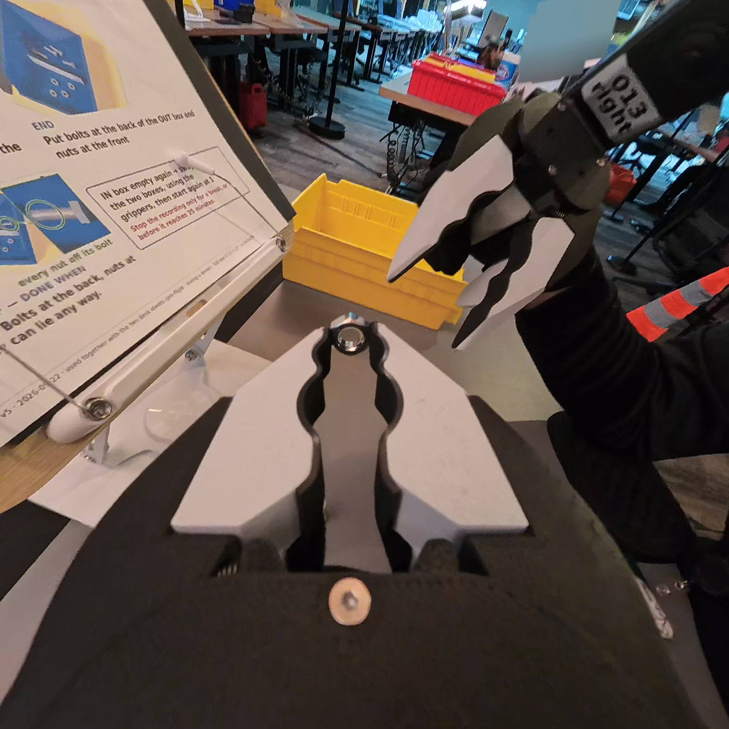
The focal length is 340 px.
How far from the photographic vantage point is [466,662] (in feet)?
0.14

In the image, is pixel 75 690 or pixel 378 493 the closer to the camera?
pixel 75 690

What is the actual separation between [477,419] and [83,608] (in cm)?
8.4

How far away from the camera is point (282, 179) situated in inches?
97.15

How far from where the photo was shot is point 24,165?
0.543ft

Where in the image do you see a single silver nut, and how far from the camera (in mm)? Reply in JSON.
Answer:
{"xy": [350, 339], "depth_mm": 145}

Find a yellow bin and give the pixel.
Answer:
(350, 239)

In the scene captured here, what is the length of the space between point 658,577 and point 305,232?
1.874 feet

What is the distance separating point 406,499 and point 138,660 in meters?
0.05

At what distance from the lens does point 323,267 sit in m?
0.51

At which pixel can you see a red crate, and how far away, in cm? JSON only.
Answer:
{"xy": [452, 85], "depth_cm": 146.9}

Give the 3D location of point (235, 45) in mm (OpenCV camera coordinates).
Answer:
(-815, -2015, 2113)

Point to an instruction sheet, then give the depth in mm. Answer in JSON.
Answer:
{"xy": [77, 178], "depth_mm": 185}

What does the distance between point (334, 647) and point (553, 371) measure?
1.292 ft

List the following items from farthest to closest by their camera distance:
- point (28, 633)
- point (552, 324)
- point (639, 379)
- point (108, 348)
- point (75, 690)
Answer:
1. point (639, 379)
2. point (552, 324)
3. point (28, 633)
4. point (108, 348)
5. point (75, 690)

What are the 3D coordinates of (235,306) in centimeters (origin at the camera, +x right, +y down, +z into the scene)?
(-18.6, -8.4, 48.1)

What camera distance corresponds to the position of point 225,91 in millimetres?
2628

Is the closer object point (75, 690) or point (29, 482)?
point (75, 690)

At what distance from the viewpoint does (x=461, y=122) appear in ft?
4.88

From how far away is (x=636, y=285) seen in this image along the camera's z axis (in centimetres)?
269.7

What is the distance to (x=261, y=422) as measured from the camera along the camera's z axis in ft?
0.28
